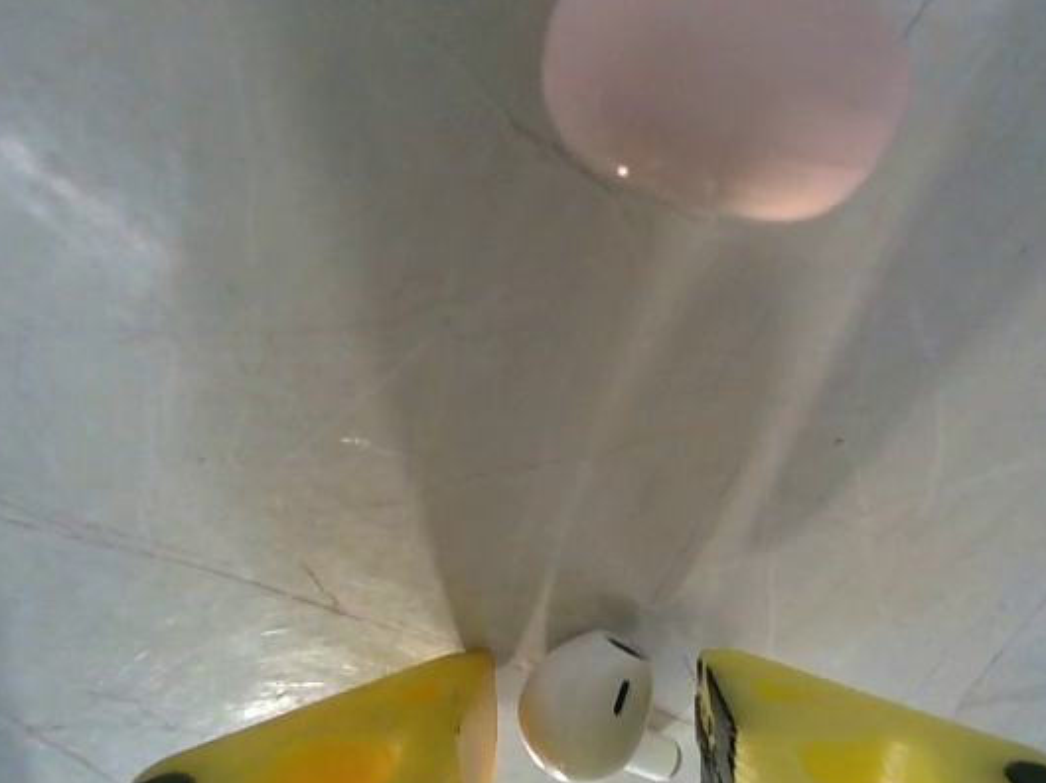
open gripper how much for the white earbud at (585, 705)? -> roughly 1.6 centimeters
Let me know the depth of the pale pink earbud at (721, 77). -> roughly 5.3 centimeters
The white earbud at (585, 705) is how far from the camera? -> roughly 8.6 centimeters
